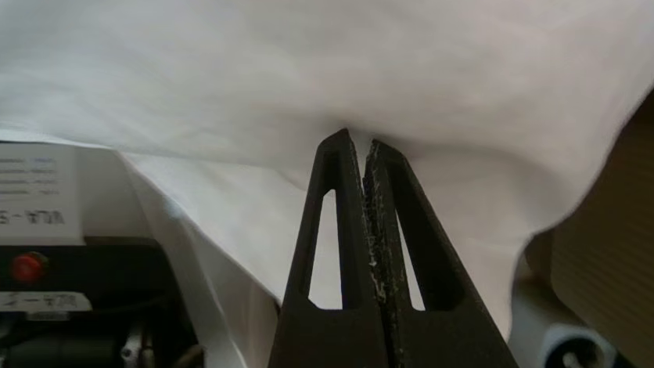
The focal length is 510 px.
Q: Say the depth of the spot at pixel <26, 296>. Answer in cm. Answer in JSON.
A: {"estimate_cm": 52.4}
Q: What's the range from the camera to the spot at pixel <158, 259> (cm)? Answer in JSON.
A: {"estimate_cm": 51.2}
Q: What's the camera depth reading for the spot at pixel <73, 261> (cm)? Answer in JSON.
A: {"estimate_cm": 51.3}
